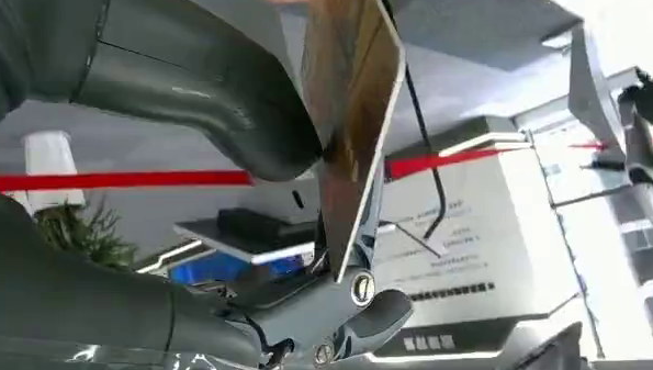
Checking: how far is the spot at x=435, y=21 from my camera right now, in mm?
around 2597 mm
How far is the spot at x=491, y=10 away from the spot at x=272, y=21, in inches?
around 70.4 in
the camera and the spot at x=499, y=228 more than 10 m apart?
no
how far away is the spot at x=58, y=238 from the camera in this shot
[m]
around 2.510 m
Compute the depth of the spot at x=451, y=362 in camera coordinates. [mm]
around 5481 mm
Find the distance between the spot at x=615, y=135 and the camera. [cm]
around 299.4 cm
